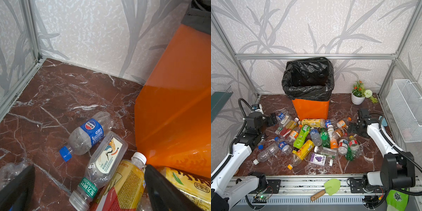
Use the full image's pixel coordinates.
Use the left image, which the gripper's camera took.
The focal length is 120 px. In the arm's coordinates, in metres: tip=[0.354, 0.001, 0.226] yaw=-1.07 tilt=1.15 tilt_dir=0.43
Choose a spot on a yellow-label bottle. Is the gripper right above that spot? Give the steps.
Yellow-label bottle: at (124, 182)
Where the gripper would land: (73, 193)
Gap right in the picture ≈ 0.098 m
Gap up in the picture ≈ 0.015 m
Picture right, in the arm's axes = (cos(yaw), sin(yaw)) = (cos(-1.07), sin(-1.07)) = (0.480, -0.877)
Picture up, in the arm's axes = (-sin(yaw), cos(yaw)) = (0.877, 0.480)
Move = gap right × picture right + gap up × picture up = 0.098 × (0.480, -0.877) + 0.015 × (0.877, 0.480) = (0.060, -0.079) m
Target = tip + move = (0.354, 0.001) + (0.060, -0.079) = (0.414, -0.078) m
Distance to move = √(0.060² + (-0.079)²) = 0.099 m
Lined up (within 0.02 m)? 0.099 ≥ 0.02, so no
